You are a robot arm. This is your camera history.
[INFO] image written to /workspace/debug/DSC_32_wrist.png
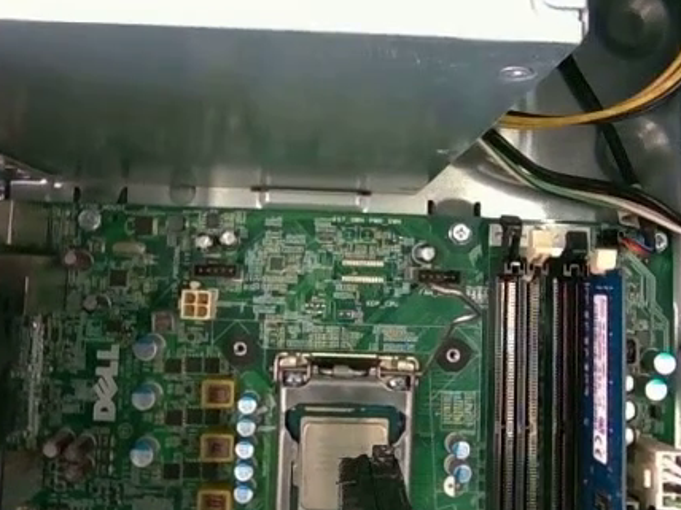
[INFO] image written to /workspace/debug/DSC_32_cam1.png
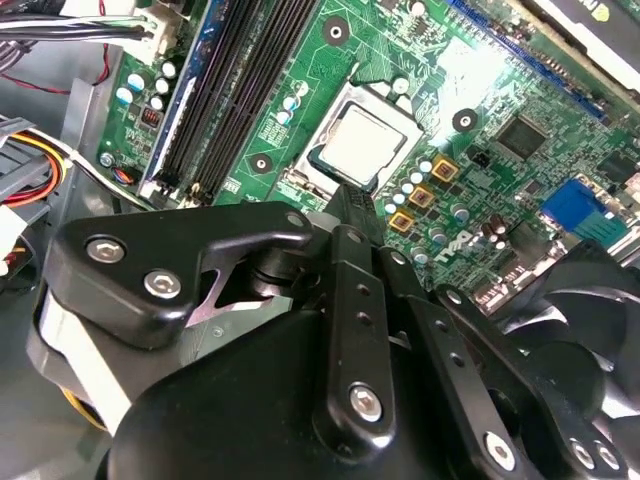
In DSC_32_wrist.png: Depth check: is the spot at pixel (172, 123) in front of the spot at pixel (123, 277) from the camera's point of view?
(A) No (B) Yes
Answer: (B)
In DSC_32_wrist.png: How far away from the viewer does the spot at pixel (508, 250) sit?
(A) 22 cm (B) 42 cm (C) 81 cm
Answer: (A)
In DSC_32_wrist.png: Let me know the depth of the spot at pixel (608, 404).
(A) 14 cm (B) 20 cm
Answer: (B)
